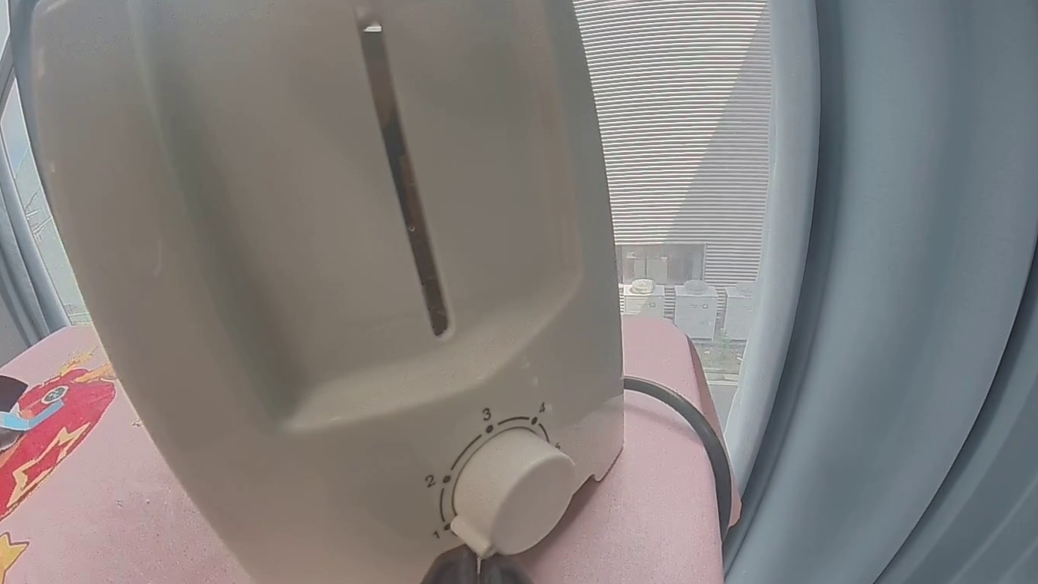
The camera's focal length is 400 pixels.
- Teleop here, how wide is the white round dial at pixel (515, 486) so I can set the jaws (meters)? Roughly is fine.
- 0.03 meters.
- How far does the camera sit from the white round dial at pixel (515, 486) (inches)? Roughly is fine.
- 3 inches.
